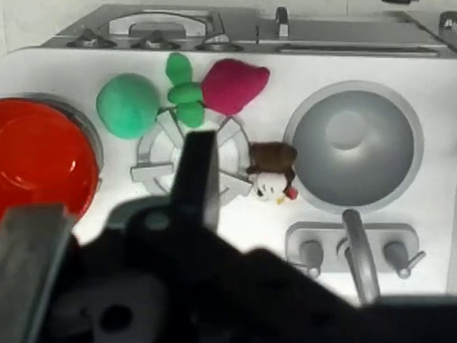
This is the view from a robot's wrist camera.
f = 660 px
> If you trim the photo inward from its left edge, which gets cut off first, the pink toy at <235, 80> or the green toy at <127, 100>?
the green toy
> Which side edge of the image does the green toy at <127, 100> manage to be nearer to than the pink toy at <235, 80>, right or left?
left
